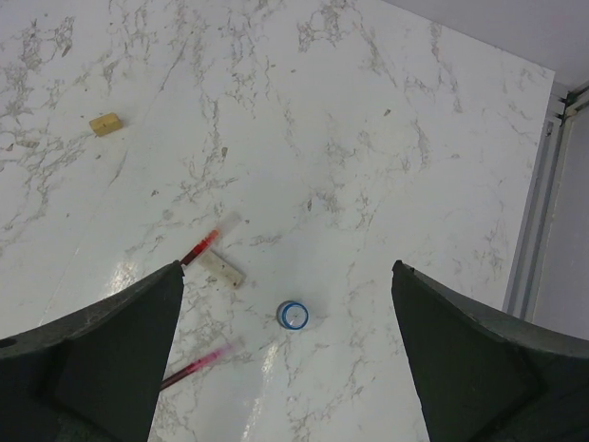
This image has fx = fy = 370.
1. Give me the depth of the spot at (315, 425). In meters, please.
0.419 meters
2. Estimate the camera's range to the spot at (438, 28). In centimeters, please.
55.8 centimeters
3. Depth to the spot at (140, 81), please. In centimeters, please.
48.5 centimeters
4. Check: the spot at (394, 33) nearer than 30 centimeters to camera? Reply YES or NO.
NO
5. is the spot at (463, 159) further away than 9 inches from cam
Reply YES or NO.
YES
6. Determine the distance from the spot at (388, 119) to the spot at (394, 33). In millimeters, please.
141 millimeters
